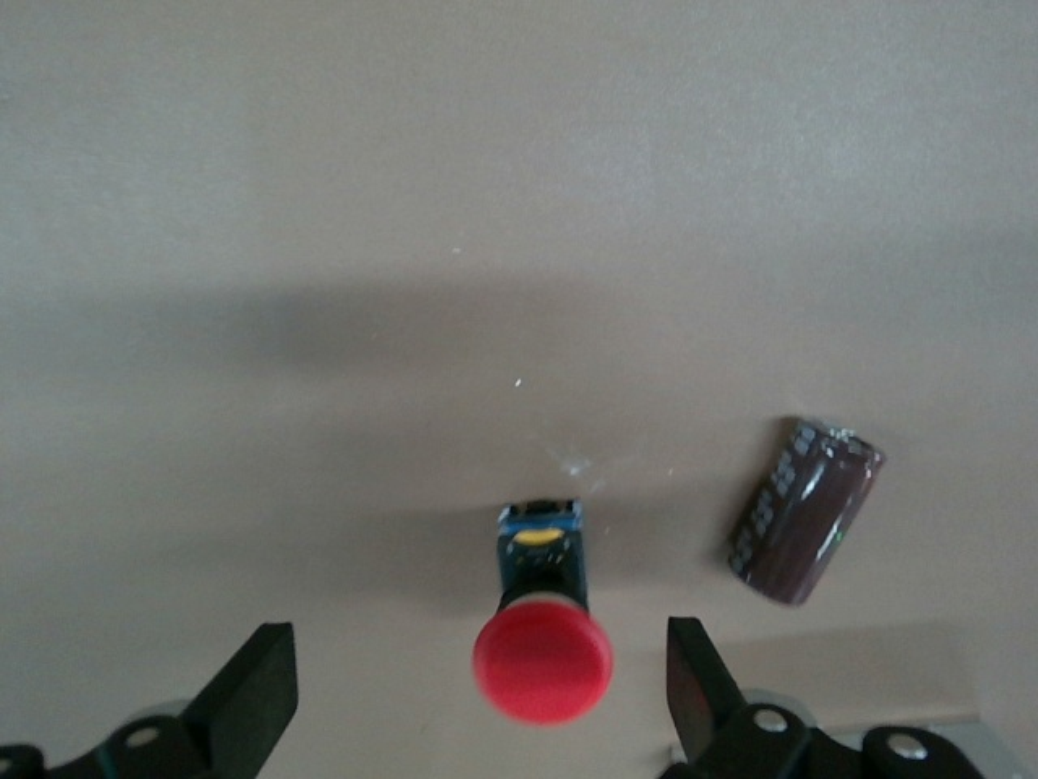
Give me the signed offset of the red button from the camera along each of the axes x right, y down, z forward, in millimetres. (5, 72, 170)
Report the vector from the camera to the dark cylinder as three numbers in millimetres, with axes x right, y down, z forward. (95, 39, 210)
